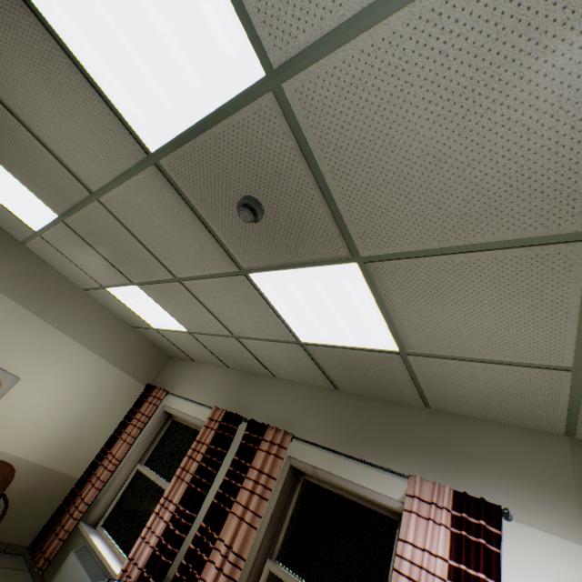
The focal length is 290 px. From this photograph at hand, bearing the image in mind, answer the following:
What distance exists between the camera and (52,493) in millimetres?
4406

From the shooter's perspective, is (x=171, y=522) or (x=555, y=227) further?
(x=171, y=522)

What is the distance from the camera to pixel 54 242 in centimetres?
367

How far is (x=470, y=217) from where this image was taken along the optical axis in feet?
4.19

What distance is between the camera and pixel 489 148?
1.06m

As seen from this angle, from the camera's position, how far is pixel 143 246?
277cm

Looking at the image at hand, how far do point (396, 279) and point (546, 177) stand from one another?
0.82 meters

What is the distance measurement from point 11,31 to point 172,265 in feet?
5.66

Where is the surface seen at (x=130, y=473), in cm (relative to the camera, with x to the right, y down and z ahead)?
(-240, 273, 436)

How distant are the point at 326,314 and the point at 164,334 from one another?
3.48 m

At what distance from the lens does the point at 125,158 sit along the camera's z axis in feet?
6.31

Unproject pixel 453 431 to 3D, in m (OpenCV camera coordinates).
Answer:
(1.48, 1.28, 2.64)

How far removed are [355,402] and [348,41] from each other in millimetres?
3171

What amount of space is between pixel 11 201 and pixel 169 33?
3315 millimetres

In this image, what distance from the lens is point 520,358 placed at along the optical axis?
5.94 feet

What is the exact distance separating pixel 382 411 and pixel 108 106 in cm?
338

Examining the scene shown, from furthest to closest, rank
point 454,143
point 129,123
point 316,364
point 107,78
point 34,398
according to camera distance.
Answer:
point 34,398 > point 316,364 > point 129,123 > point 107,78 > point 454,143

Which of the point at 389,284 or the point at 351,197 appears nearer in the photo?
the point at 351,197

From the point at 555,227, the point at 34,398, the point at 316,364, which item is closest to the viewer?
the point at 555,227

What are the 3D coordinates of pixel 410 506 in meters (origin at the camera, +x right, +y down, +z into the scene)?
(0.95, 1.70, 2.30)

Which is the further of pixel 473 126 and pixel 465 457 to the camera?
pixel 465 457

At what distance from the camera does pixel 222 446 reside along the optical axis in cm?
356

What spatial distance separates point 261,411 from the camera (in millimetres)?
3852
